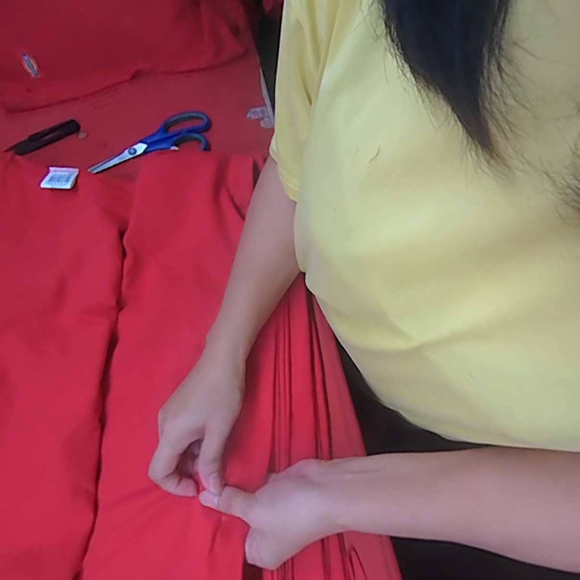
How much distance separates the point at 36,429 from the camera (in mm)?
352

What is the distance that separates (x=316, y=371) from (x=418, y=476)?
0.472 ft

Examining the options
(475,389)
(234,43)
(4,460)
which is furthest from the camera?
(234,43)

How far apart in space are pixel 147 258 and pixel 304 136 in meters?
0.22

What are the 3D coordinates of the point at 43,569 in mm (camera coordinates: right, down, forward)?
(-203, 230, 318)

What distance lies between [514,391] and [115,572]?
13.55 inches

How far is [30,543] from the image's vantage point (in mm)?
322

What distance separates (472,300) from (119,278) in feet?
1.16

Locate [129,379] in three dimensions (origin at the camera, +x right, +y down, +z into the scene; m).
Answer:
(-0.160, 0.089, 0.383)

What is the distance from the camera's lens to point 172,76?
1.869 ft

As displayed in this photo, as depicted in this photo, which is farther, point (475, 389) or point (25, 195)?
point (25, 195)

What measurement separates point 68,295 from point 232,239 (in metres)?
0.18

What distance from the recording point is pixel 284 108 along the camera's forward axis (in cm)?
30.8

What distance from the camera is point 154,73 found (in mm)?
566

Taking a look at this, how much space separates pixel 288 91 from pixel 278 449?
31.3 cm

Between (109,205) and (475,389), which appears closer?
(475,389)

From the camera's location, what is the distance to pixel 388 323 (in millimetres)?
249

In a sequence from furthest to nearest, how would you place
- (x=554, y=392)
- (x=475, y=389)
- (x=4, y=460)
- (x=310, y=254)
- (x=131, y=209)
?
(x=131, y=209) > (x=4, y=460) > (x=310, y=254) > (x=475, y=389) > (x=554, y=392)

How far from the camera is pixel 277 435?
374 mm

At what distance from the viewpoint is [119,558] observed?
327 mm

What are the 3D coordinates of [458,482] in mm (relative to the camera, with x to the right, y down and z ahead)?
(120, 137, 276)

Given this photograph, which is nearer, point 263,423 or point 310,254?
point 310,254

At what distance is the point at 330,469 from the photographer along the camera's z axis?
1.027ft
